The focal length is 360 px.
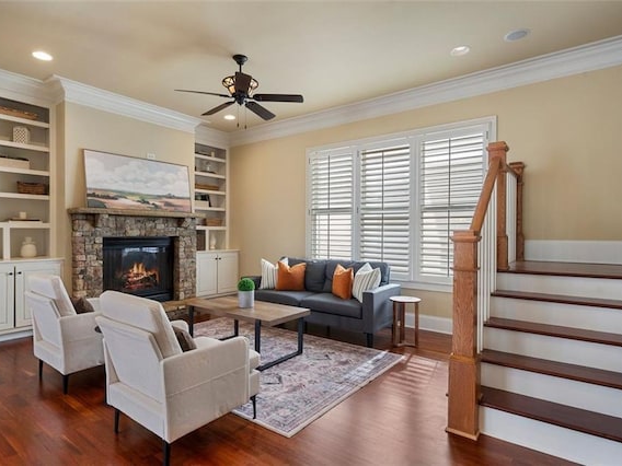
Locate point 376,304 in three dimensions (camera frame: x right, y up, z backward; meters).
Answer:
(0.75, -0.83, -4.17)

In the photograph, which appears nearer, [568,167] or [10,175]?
[568,167]

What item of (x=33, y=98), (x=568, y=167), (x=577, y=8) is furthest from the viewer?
(x=33, y=98)

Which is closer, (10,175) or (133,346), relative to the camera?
(133,346)

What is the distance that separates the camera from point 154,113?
563 centimetres

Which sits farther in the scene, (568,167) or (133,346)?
(568,167)

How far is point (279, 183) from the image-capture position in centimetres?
642

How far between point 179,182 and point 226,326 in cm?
258

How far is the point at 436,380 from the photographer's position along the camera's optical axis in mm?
3317

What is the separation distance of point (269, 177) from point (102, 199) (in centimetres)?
273

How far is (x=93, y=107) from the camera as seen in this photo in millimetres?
4957

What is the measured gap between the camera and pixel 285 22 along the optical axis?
3.25m

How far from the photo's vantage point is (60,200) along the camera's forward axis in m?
4.76

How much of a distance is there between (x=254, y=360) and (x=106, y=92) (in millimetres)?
4397

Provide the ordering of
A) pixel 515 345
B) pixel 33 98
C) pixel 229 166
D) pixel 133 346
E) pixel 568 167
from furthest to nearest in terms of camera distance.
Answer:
pixel 229 166, pixel 33 98, pixel 568 167, pixel 515 345, pixel 133 346

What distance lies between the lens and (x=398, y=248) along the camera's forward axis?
5098mm

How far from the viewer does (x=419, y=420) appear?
2.61 m

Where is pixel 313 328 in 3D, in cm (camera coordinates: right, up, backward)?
(4, -134, -504)

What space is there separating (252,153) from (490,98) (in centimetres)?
408

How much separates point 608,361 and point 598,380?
0.73 ft

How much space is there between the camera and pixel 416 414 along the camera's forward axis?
8.88ft

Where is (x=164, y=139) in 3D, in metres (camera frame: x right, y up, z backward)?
(-2.39, 1.53, -5.85)

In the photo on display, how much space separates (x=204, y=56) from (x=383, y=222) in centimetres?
313
